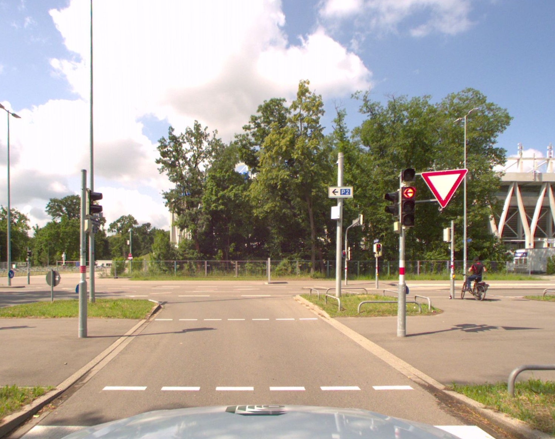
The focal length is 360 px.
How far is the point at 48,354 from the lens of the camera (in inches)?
224

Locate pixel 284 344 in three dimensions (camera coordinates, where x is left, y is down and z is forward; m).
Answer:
(-0.11, 2.42, 6.87)

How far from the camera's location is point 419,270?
43.7m

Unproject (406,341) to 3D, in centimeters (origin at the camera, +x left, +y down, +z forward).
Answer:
(-256, 241, 722)

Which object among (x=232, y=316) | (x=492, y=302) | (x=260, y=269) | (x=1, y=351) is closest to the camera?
(x=1, y=351)

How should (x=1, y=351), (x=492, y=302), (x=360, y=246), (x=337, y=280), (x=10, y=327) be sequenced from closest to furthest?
1. (x=1, y=351)
2. (x=10, y=327)
3. (x=492, y=302)
4. (x=337, y=280)
5. (x=360, y=246)

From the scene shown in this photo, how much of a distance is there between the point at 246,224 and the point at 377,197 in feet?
74.1

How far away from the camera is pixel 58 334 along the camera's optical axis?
7177 mm

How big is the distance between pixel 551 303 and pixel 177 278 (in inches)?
1271

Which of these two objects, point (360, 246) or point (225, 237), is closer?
point (225, 237)

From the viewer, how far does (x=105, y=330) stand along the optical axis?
25.8 feet

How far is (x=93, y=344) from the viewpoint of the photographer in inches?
256

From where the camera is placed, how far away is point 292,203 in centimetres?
4314

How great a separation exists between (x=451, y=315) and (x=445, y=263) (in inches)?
1493

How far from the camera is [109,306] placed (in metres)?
11.4

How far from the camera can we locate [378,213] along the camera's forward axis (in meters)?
46.0

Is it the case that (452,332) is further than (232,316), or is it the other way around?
(232,316)

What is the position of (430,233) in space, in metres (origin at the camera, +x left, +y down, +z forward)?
(-19.15, 1.99, 47.80)

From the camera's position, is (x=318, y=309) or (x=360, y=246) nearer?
(x=318, y=309)

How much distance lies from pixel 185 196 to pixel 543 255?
53.4 metres

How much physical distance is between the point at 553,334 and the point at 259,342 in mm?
6100

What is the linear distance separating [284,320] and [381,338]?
3171 mm

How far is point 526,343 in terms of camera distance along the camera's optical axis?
22.8 feet
